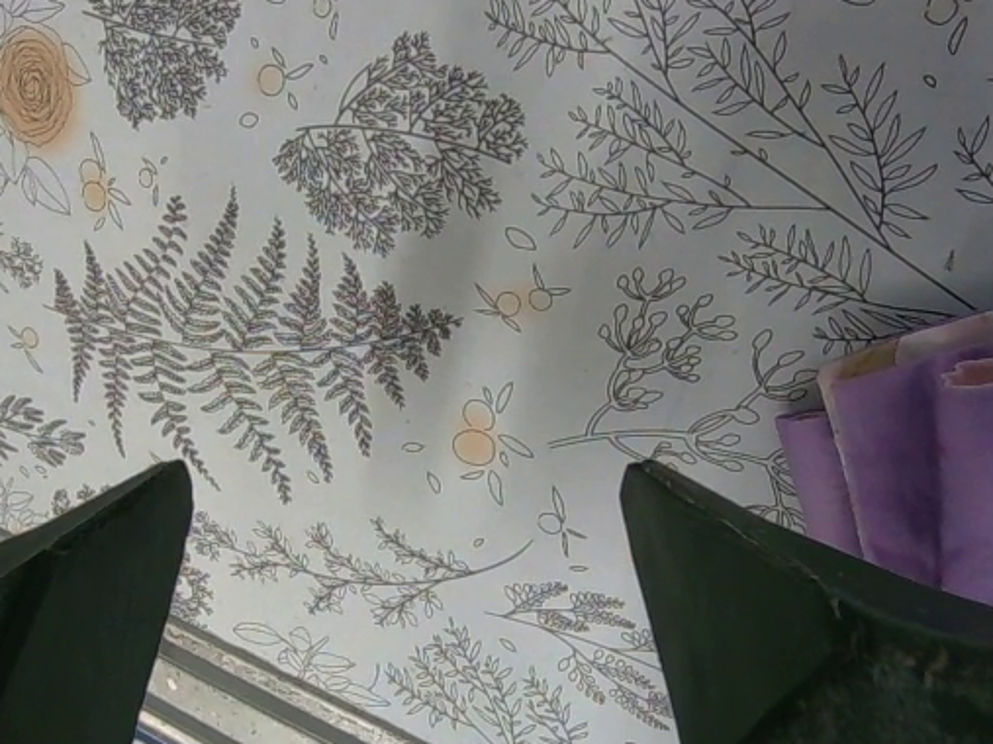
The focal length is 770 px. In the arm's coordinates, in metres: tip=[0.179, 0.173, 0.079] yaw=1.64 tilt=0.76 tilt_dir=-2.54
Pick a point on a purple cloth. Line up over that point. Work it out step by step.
Purple cloth: at (805, 433)
Where the gripper would land: (520, 386)
Error right in the image ≈ 0.071 m
Error up in the image ≈ -0.001 m
Image right, in the arm's axes = (cos(yaw), sin(yaw)) = (cos(1.64), sin(1.64)) = (-0.069, 0.998)
Image up, in the arm's axes = (-sin(yaw), cos(yaw)) = (-0.998, -0.069)
Move = error right × image right + error up × image up = 0.071 × (-0.069, 0.998) + (-0.001) × (-0.998, -0.069) = (-0.004, 0.071) m
New position = tip + move = (0.179, 0.173) + (-0.004, 0.071) = (0.175, 0.244) m
Distance to move = √((-0.004)² + 0.071²) = 0.071 m
Lined up to begin with (within 0.02 m)? 0.071 ≥ 0.02, so no
